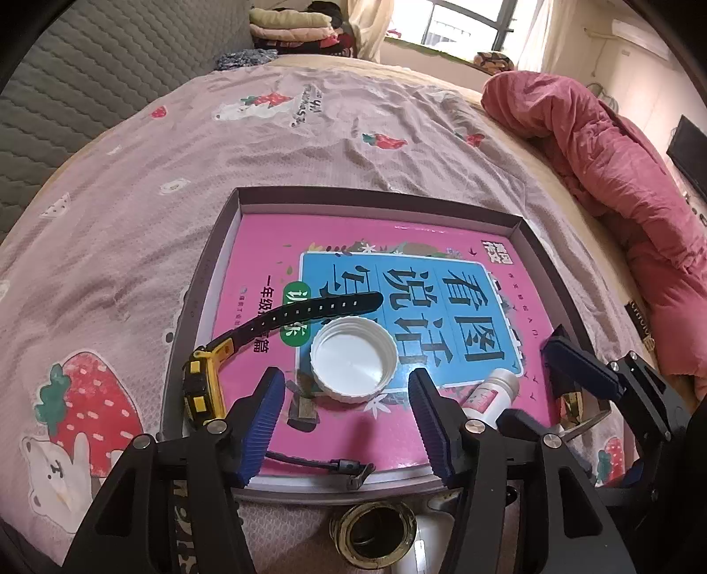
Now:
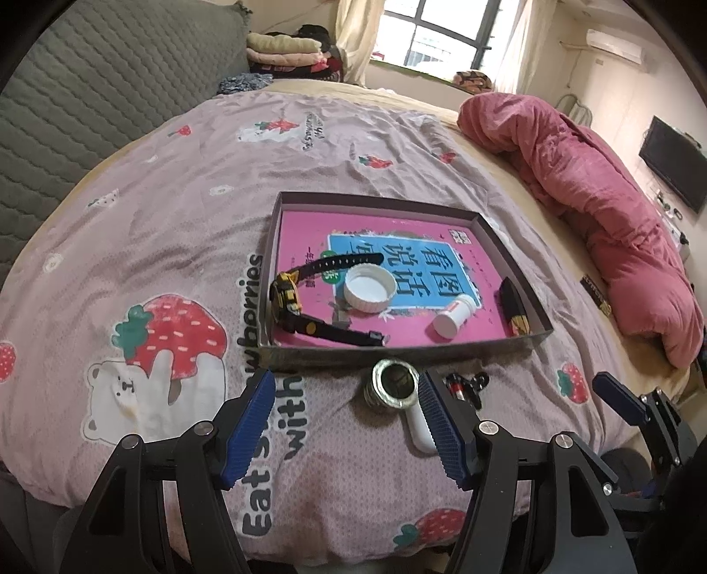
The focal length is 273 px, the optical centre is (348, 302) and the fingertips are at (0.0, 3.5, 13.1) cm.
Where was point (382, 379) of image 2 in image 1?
[351, 535]
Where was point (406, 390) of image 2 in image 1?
[389, 546]
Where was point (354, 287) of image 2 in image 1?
[326, 362]
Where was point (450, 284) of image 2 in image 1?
[483, 337]
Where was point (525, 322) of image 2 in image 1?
[579, 403]
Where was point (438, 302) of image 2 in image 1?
[463, 375]
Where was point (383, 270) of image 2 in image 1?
[377, 326]
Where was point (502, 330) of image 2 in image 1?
[547, 410]
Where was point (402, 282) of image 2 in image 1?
[410, 340]
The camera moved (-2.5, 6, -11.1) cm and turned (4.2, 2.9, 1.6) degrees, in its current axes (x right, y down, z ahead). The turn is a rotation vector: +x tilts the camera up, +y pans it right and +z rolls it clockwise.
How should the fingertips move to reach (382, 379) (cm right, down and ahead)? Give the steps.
Same point in image 1: (351, 535)
Lens distortion: too large to triangulate
Estimated depth ≈ 20.1 cm
Right of the camera = (x − centre x) × depth / focal length = (382 − 348) × 20.1 / 273 = 2.5 cm
Down from the camera = (y − centre y) × depth / focal length = (379 − 302) × 20.1 / 273 = 5.7 cm
From the fingertips = (right, down, depth) − fingertips = (2.5, 5.7, 20.1) − (0.0, 3.5, 13.1) = (2.5, 2.2, 7.0) cm
Between the fingers? no
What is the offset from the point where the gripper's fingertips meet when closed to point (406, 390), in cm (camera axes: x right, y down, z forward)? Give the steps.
Same point in image 1: (389, 546)
Lens distortion: too large to triangulate
Estimated depth ≈ 20.3 cm
Right of the camera ≈ 4.5 cm
Down from the camera ≈ 6.9 cm
From the fingertips = (right, down, depth) − fingertips = (4.5, 6.9, 20.3) − (0.0, 3.5, 13.1) = (4.5, 3.4, 7.2) cm
Between the fingers? no
